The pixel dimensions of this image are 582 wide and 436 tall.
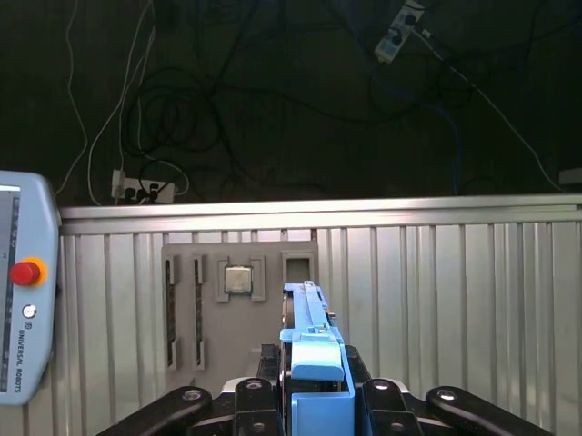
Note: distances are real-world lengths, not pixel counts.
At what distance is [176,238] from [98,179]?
101.2 centimetres

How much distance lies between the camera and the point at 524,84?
1.307 metres

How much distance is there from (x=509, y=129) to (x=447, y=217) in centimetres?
108.0

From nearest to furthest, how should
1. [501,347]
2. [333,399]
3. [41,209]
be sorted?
[333,399] < [41,209] < [501,347]

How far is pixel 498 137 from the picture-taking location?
1.315 m

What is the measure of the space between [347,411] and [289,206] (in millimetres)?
374

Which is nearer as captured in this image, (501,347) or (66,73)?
(501,347)

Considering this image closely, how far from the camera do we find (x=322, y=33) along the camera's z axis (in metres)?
1.294

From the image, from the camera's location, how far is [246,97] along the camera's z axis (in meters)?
1.302

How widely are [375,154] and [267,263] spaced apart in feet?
3.142

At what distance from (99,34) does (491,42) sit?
1436mm

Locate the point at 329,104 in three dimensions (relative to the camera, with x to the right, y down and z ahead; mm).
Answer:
(140, -432, 1305)

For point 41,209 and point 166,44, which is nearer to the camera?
point 41,209

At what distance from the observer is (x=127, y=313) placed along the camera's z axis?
1.569ft

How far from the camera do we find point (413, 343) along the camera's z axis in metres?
0.480

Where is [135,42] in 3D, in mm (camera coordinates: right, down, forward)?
(-571, -662, 1303)

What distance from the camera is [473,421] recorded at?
0.322ft

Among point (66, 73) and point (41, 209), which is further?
point (66, 73)

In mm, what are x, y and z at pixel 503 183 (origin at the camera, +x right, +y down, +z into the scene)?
(786, -148, 1321)

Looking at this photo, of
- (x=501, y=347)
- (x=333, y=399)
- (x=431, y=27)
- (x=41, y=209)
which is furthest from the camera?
(x=431, y=27)

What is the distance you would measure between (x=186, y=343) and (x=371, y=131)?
3.496ft

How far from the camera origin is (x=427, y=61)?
1301 millimetres

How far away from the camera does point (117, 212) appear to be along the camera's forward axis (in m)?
0.478
